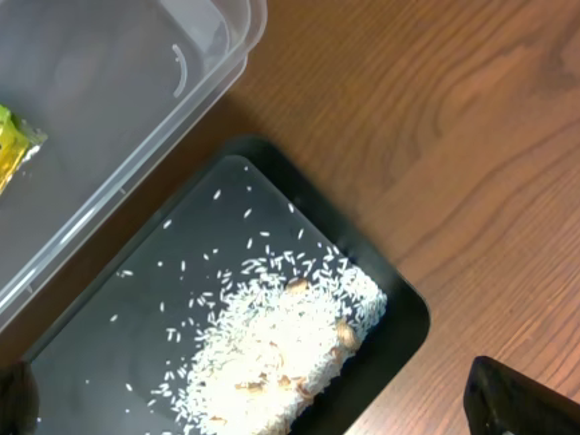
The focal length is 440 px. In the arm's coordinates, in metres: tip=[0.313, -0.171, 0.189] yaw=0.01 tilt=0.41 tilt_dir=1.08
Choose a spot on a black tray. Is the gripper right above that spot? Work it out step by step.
Black tray: at (93, 355)
Where the gripper would land: (183, 270)
Offset right in the image ≈ -0.059 m
Offset up in the image ≈ -0.055 m
Image right, in the arm's axes = (cos(yaw), sin(yaw)) = (cos(0.01), sin(0.01)) = (1.000, 0.010)
Image up, in the arm's axes = (-sin(yaw), cos(yaw)) = (-0.010, 1.000)
Move = offset right · image right + offset up · image up = -0.059 · (1.000, 0.010) + (-0.055) · (-0.010, 1.000) = (-0.058, -0.056) m
Goal = tip + move = (0.313, -0.171) + (-0.058, -0.056) = (0.255, -0.227) m
Distance to move = √((-0.058)² + (-0.056)²) = 0.081 m
Lined up (within 0.02 m)? 0.081 ≥ 0.02, so no
